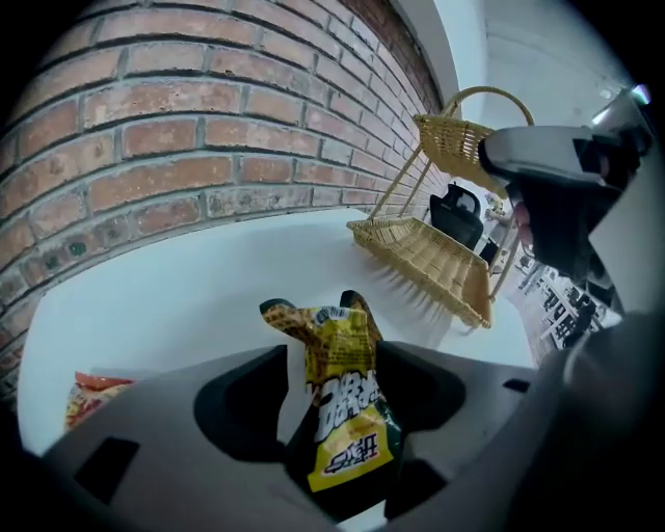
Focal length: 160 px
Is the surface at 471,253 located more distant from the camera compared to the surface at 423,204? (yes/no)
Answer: No.
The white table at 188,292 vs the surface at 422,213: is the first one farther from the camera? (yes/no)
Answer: No.
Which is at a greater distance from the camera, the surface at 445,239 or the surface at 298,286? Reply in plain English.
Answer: Probably the surface at 445,239.
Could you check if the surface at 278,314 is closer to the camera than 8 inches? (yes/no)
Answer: Yes.
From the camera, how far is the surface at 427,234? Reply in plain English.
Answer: Roughly 13.5 inches from the viewpoint.
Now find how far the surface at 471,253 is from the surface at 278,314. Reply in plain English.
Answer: Looks like 15.8 inches.
